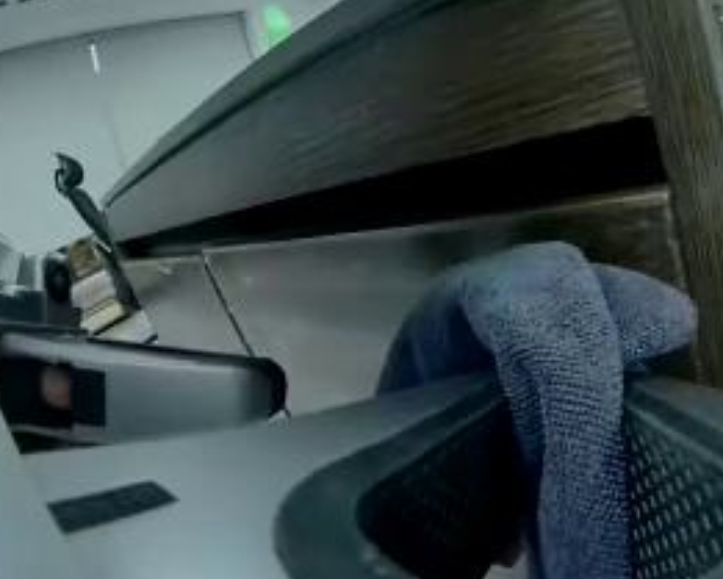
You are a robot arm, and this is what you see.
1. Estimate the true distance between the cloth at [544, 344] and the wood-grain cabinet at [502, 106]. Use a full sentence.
The 3D distance between the cloth at [544, 344] and the wood-grain cabinet at [502, 106] comes to 7.5 centimetres.
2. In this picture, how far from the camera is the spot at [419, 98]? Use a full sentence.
The camera is separated from the spot at [419, 98] by 13.9 centimetres.
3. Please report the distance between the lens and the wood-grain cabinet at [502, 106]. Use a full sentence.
Measured from the camera, the wood-grain cabinet at [502, 106] is 11.6 centimetres away.
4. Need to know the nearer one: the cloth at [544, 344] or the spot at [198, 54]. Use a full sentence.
Between the cloth at [544, 344] and the spot at [198, 54], the one that comes first in depth is the cloth at [544, 344].
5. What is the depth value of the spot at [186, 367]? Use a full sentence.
From the viewpoint of this photo, the spot at [186, 367] is 16.8 centimetres away.
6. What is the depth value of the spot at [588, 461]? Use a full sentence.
Measured from the camera, the spot at [588, 461] is 8.3 centimetres away.
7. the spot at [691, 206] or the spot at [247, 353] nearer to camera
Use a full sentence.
Looking at the spot at [691, 206] and the spot at [247, 353], what sits nearer the lens is the spot at [691, 206].
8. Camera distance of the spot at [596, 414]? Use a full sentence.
The spot at [596, 414] is at a depth of 8.0 centimetres.
